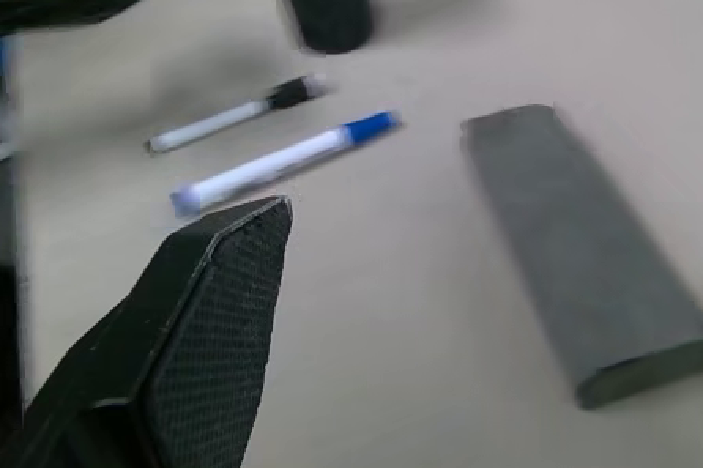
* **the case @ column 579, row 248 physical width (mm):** 56
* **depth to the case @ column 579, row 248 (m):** 0.26
